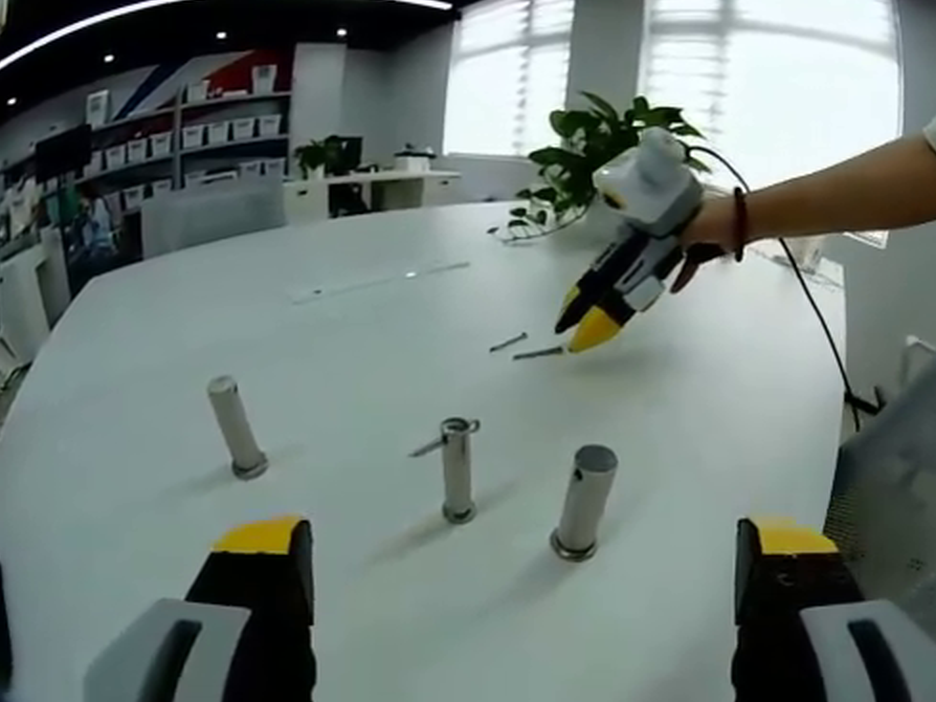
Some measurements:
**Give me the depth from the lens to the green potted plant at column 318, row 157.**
The distance between the lens and the green potted plant at column 318, row 157 is 273.3 cm.

